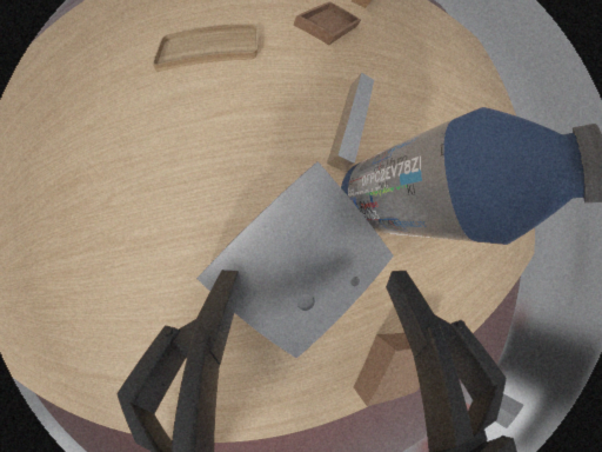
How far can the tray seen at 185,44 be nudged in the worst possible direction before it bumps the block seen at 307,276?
135 mm
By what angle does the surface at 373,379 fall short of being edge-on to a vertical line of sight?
1°
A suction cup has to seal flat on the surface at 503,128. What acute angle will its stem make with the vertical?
60°
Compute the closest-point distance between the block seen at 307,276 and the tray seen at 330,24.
173 mm
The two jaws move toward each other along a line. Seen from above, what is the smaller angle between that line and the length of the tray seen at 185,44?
6°
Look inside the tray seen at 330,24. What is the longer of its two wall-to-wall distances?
76 mm
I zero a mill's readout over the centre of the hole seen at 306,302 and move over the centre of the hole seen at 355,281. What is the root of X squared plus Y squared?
37 mm
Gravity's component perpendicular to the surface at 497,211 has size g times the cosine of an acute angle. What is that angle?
60°
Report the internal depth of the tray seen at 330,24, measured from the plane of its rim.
13 mm
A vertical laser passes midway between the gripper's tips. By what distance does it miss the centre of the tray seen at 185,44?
237 mm
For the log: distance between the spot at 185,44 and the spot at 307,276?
262 mm
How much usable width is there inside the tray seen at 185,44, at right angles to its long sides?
51 mm
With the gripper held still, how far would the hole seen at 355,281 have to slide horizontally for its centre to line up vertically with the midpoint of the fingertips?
37 mm
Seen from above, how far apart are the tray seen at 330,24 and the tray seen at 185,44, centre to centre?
156 mm
